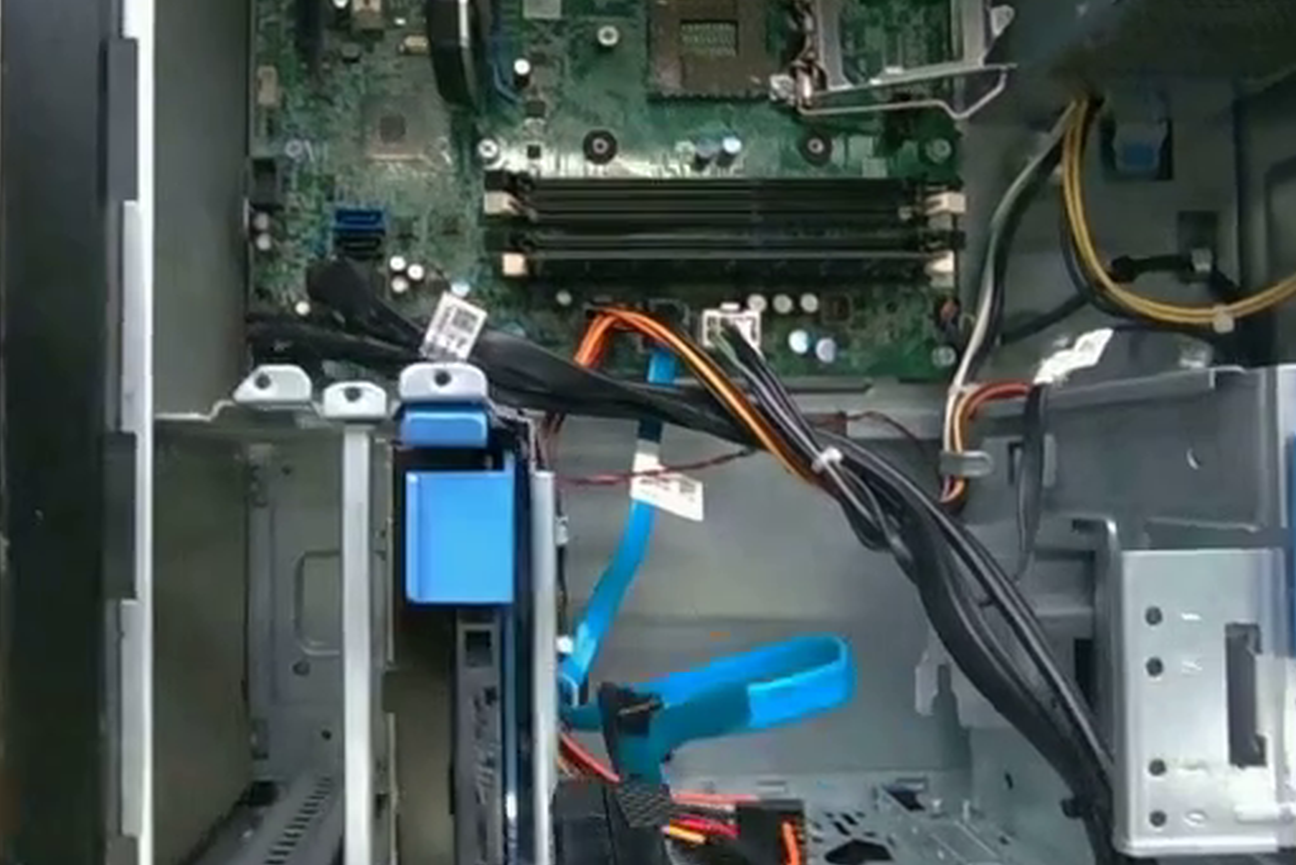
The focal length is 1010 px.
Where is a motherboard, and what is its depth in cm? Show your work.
Location: (584, 67)
Edge pixels: (252, 100), (967, 100)
Size in pixels = 967 - 252 = 715 px
Actual size: about 23.9 cm
Depth = focal length * actual size / size in pixels = 1010 * 23.9 / 715 = 33.8 cm
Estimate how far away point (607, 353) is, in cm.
32.5
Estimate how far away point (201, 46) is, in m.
0.285
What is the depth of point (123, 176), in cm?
19.1
